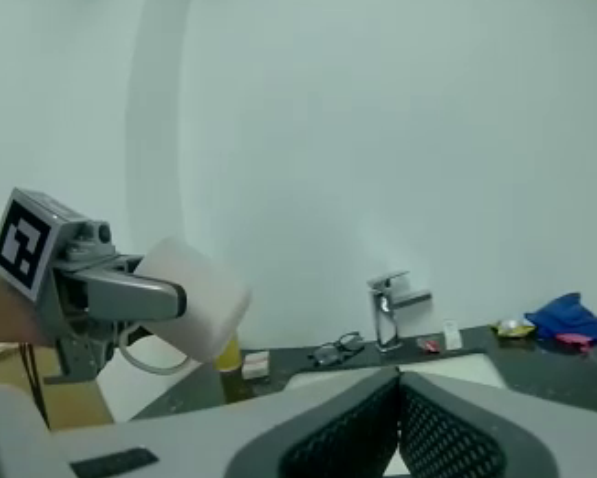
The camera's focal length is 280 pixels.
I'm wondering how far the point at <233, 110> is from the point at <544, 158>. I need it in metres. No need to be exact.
0.85 metres.
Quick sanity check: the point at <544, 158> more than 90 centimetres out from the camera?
No.
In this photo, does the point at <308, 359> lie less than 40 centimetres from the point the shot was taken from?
No.
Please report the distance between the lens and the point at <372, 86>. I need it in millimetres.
633 millimetres.
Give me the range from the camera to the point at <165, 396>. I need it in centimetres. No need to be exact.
59 centimetres.
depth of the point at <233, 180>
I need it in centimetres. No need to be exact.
77 centimetres.
